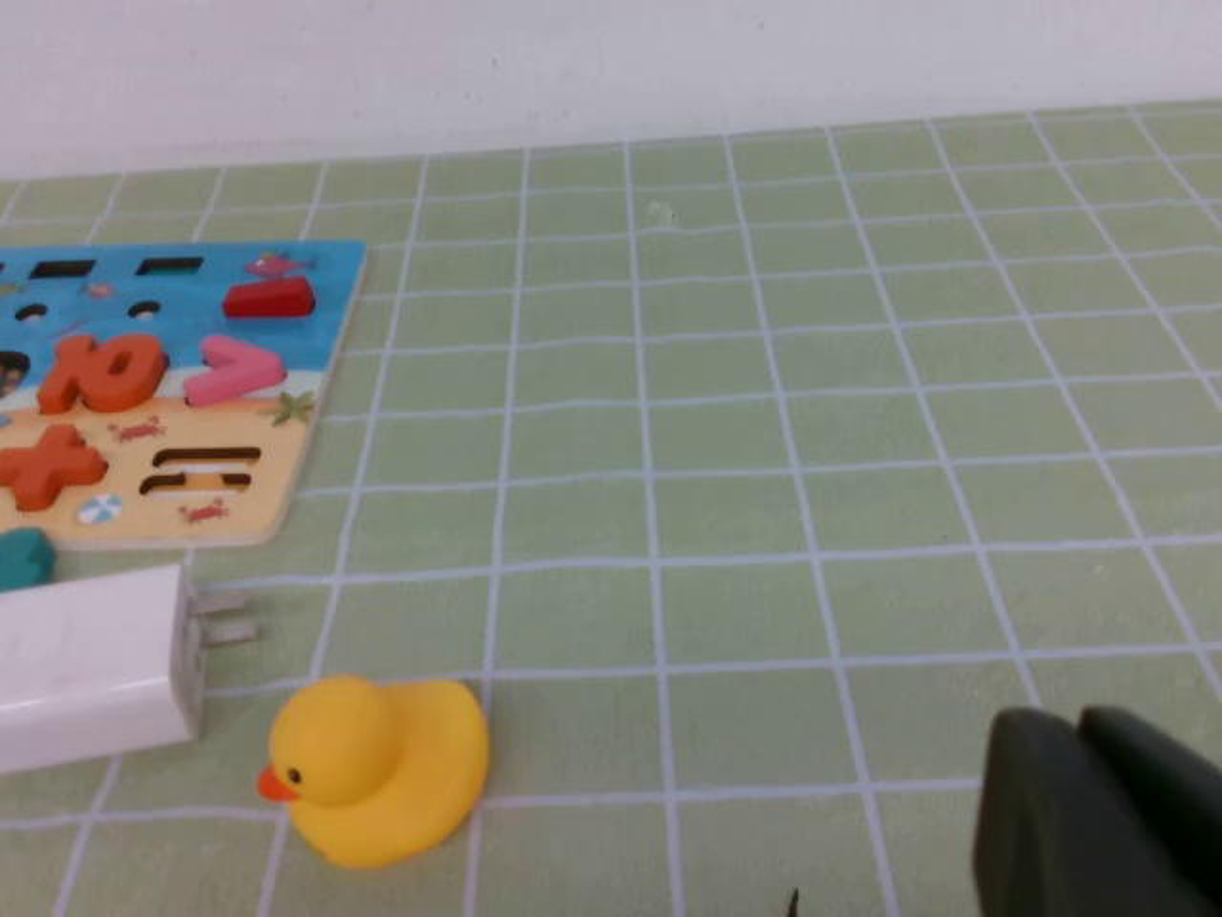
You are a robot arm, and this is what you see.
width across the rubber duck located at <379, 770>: 4.6 cm
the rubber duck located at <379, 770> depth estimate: 24.3 cm
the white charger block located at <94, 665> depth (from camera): 26.6 cm
